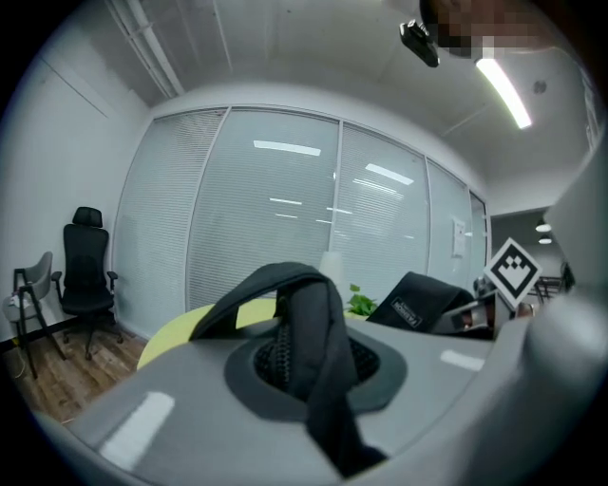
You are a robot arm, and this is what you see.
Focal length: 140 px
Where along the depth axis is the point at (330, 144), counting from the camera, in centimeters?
113.8 cm
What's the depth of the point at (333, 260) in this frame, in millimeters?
797 mm
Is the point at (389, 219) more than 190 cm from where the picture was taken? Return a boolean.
false
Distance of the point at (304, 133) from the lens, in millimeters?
1113 mm
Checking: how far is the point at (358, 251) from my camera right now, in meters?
1.119 m
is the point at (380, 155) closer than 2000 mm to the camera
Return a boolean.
true
